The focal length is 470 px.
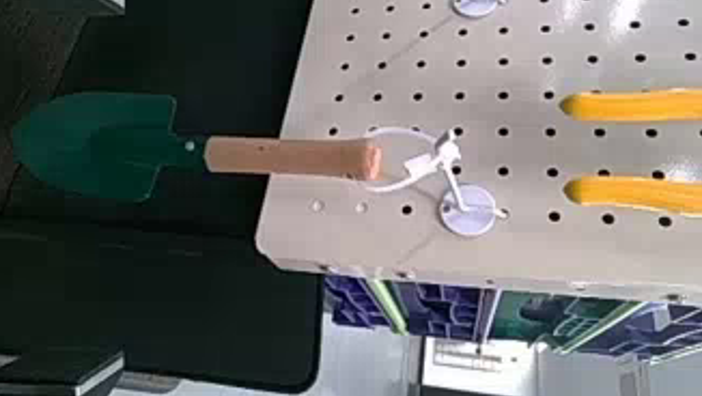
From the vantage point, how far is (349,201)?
0.996 ft

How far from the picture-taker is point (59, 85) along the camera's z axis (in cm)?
44.5

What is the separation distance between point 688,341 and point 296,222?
0.380 meters

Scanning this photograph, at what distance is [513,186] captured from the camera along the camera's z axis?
0.284m

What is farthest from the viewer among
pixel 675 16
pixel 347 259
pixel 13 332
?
pixel 13 332

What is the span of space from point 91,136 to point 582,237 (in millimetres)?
279

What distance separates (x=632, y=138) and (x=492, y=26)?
0.126m

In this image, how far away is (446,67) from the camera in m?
0.331

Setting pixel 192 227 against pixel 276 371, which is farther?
pixel 192 227

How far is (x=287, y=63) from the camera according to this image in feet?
1.295

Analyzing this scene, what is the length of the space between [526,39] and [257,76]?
0.709 ft

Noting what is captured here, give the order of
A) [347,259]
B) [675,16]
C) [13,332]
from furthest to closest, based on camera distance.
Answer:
[13,332] → [675,16] → [347,259]

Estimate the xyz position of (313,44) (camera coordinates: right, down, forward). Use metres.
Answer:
(-0.030, -0.124, 0.369)

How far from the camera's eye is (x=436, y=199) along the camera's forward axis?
29.1 cm

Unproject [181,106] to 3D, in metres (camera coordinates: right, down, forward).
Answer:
(-0.146, -0.079, 0.399)

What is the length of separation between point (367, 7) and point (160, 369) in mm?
316

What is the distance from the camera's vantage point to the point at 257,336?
0.325 m

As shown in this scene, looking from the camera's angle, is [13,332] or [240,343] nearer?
[240,343]

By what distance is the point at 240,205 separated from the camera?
13.56 inches

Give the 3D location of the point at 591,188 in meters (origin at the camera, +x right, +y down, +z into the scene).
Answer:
(0.096, -0.004, 0.185)

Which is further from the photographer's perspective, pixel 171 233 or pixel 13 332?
pixel 13 332

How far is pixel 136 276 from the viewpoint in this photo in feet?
1.164

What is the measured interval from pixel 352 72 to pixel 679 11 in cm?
22.8
